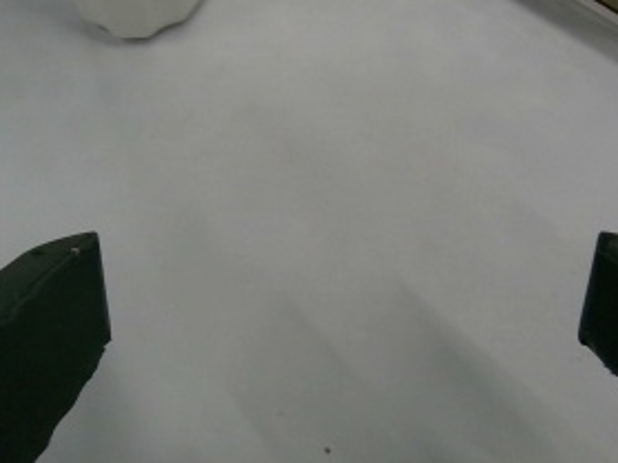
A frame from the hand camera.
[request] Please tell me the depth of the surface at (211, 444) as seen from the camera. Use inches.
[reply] 5 in.
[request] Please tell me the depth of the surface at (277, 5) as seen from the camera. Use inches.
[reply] 7 in.
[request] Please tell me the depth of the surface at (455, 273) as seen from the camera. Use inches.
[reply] 5 in.
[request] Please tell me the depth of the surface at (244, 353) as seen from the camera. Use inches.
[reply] 5 in.
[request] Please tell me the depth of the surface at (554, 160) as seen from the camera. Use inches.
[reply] 6 in.
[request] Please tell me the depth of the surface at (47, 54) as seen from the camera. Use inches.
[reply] 7 in.
